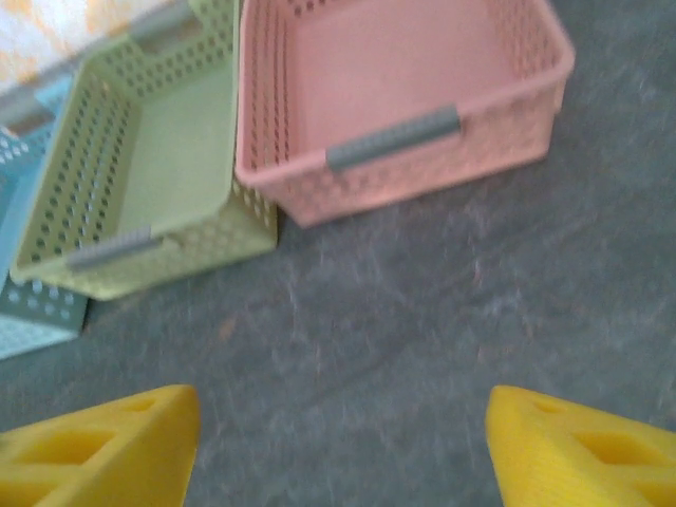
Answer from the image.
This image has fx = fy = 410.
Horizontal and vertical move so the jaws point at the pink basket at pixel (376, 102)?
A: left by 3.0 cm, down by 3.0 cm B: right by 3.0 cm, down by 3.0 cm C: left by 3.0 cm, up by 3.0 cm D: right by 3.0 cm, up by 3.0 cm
D
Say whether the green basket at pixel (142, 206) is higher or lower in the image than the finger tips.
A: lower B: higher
B
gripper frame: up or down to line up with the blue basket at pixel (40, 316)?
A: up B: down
B
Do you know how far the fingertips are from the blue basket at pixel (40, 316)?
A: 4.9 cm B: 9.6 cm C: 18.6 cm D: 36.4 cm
D
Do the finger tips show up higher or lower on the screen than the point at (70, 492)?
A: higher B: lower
A
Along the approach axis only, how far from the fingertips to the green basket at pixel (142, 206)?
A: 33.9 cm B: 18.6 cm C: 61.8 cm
A
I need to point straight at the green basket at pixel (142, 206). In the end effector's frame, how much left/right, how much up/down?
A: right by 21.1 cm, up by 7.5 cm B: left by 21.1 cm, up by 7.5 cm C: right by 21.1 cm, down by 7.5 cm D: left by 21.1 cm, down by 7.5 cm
D
